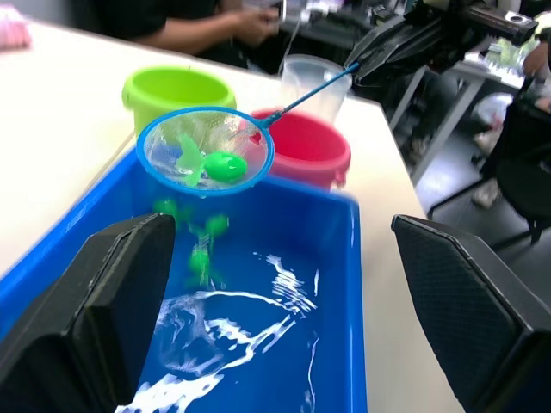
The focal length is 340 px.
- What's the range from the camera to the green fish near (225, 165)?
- Approx. 18.4 cm.
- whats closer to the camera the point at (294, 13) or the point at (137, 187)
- The point at (137, 187).
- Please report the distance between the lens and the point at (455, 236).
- Approx. 7.5 cm.
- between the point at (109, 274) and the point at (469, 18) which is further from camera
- The point at (469, 18).
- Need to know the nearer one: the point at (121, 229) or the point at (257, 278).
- The point at (121, 229).
